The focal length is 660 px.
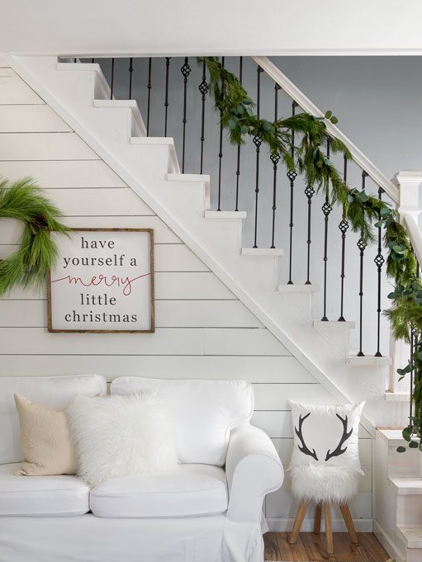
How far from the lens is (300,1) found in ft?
9.81

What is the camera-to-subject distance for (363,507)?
366 centimetres

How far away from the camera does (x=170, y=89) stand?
4862 mm

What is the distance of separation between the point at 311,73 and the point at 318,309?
1.79m

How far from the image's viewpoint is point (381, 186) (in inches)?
145

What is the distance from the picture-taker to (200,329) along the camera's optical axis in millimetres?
3701

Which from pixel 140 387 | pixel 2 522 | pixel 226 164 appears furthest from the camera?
pixel 226 164

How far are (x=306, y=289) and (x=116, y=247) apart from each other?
1.09m

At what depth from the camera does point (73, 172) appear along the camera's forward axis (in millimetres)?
3707

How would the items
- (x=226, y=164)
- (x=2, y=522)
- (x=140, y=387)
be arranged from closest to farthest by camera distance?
(x=2, y=522)
(x=140, y=387)
(x=226, y=164)

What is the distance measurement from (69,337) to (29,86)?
1.43m

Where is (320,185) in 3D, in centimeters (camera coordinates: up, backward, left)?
(53, -369, -61)

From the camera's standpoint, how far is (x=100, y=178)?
371 cm

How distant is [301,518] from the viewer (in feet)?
11.3

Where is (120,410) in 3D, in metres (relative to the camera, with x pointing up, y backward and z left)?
(-0.63, -3.15, 0.43)

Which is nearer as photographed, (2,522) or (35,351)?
(2,522)

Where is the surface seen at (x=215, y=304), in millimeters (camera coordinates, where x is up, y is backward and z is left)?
(-131, -3705, -23)

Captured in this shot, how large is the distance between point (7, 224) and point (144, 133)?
1021mm

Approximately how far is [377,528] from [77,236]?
2.29m

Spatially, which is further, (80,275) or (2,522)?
(80,275)

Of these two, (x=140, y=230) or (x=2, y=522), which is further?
(x=140, y=230)

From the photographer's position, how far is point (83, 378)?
351 cm

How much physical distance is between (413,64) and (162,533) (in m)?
3.93
